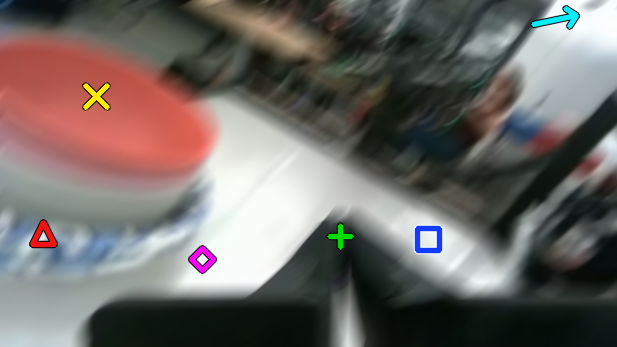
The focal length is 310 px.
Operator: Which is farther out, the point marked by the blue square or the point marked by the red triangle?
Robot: The point marked by the blue square.
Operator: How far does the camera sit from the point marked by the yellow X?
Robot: 0.28 metres.
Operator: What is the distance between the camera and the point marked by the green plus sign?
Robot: 0.09 metres.
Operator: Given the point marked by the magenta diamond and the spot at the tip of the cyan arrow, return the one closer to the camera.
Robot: The point marked by the magenta diamond.
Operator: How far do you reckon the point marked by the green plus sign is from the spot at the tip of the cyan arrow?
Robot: 4.82 metres.
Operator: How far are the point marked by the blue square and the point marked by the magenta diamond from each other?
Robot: 0.45 metres.
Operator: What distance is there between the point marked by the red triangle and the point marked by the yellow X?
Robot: 0.15 metres.
